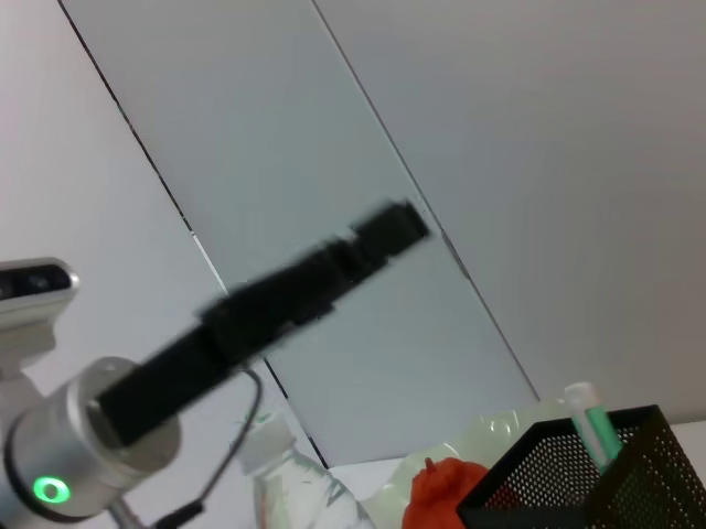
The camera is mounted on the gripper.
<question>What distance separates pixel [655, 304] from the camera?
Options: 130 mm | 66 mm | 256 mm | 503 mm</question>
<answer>503 mm</answer>
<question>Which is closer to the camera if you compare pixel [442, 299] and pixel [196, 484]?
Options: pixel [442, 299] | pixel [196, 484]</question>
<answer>pixel [442, 299]</answer>
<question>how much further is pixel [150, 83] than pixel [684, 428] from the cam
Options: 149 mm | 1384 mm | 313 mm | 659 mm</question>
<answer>313 mm</answer>
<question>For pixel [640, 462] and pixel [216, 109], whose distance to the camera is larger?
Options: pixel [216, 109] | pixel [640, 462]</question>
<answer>pixel [216, 109]</answer>
